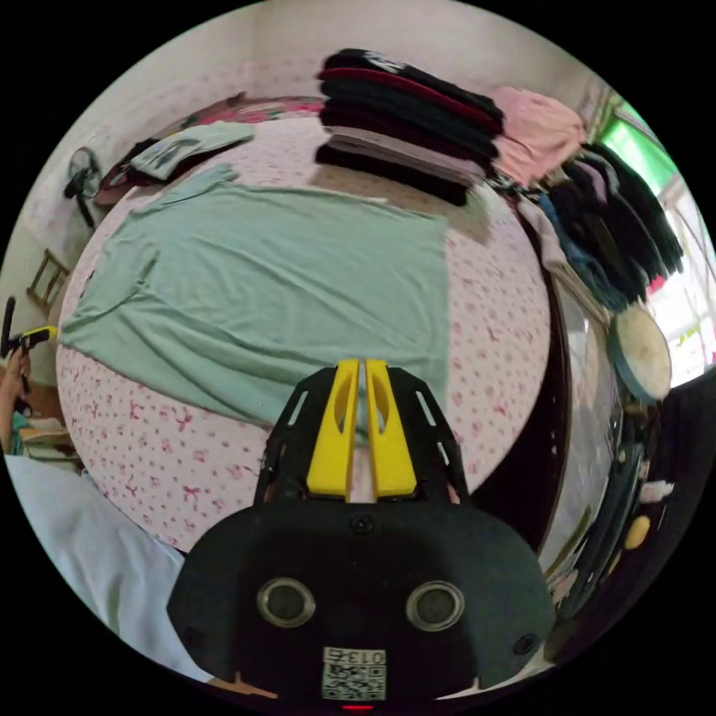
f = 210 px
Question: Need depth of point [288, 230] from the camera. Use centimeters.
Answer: About 29.0 cm.

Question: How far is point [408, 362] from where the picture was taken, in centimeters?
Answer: 26.0 cm, roughly.

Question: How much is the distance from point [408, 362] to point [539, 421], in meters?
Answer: Best guess: 0.348 m.

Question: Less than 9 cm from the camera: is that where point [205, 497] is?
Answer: No

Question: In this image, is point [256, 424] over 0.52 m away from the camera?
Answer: No

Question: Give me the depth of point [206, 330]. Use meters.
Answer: The camera is 0.231 m from point [206, 330].

